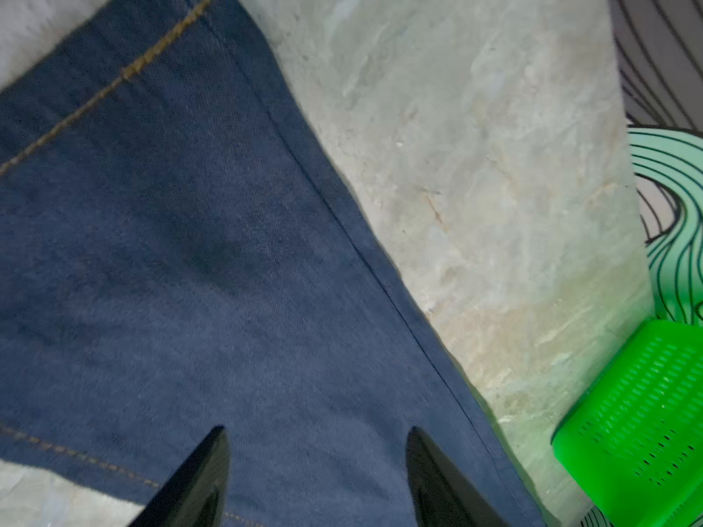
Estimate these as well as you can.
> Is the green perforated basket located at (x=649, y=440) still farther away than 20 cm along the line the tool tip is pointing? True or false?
False
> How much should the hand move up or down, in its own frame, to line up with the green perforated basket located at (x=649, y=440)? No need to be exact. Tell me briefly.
Move the gripper 18 cm down.
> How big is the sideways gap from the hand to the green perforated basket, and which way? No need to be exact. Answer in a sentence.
To be in line with the green perforated basket, the fingertips should slide 33 cm right.
